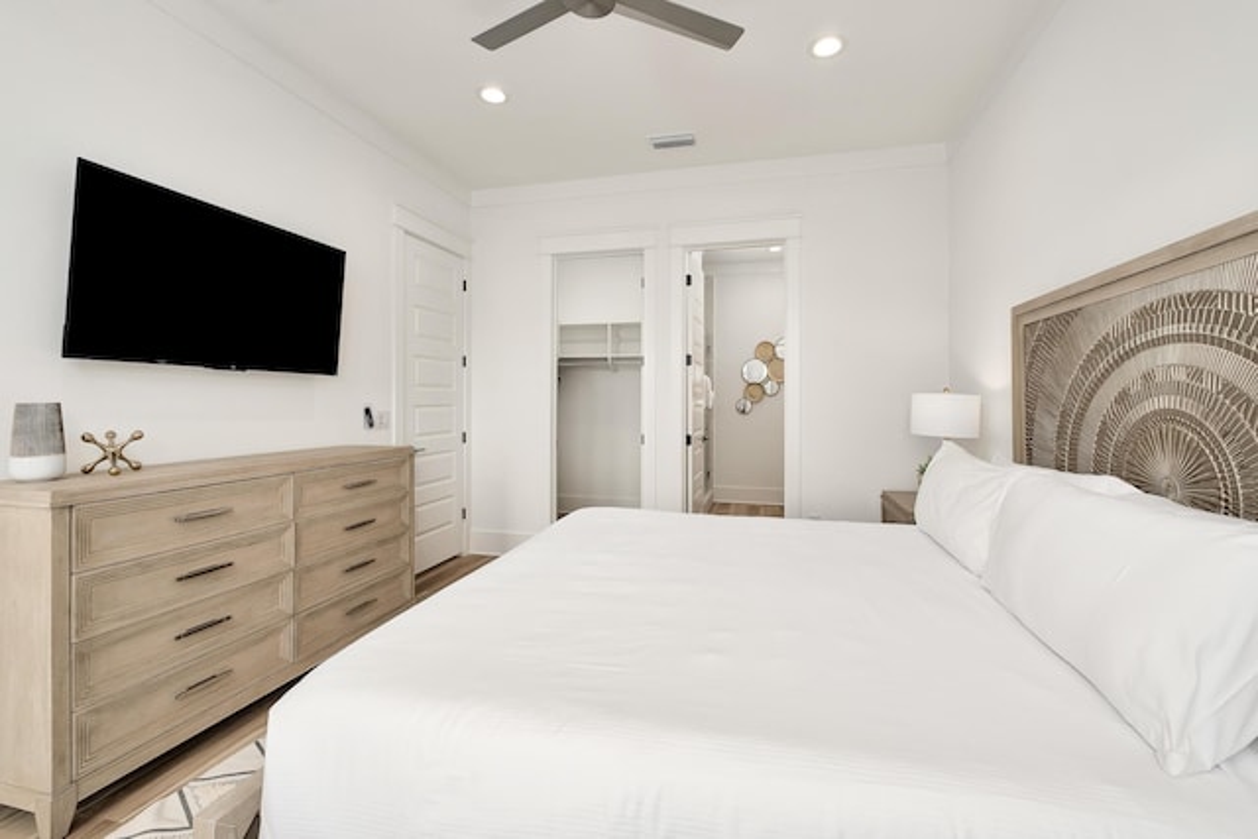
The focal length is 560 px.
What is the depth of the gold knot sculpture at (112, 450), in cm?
191.5
